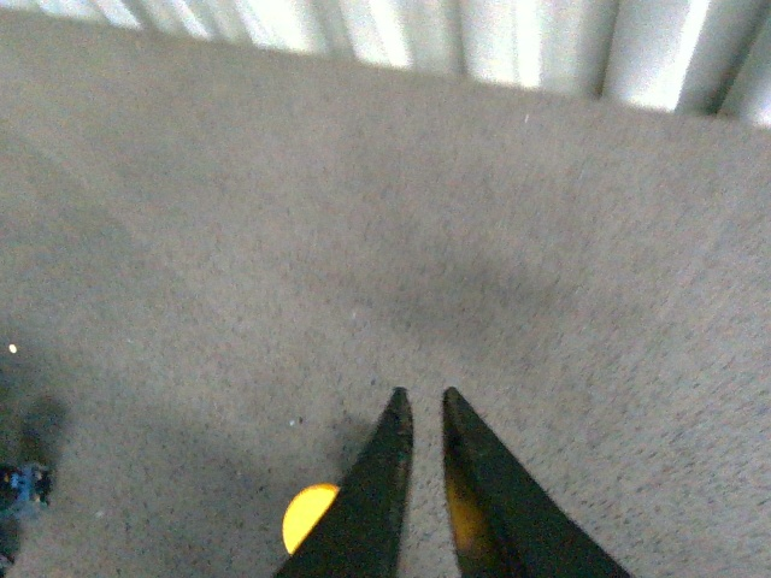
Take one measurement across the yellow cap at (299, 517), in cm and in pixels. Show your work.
Physical size ≈ 3.2 cm
Opposite edges: (283, 539), (326, 483)
Apparent size = √((326 - 283)² + (539 - 483)²) = 71 px
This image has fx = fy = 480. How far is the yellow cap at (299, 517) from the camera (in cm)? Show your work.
Distance from the camera = focal length · physical size / apparent size = 480 · 3.2 / 71 = 21.6 cm
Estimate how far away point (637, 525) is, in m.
0.252
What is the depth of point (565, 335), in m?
0.307
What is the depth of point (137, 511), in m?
0.304
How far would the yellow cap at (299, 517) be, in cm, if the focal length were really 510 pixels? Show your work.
Distance from the camera = focal length · physical size / apparent size = 510 · 3.2 / 71 = 23.0 cm
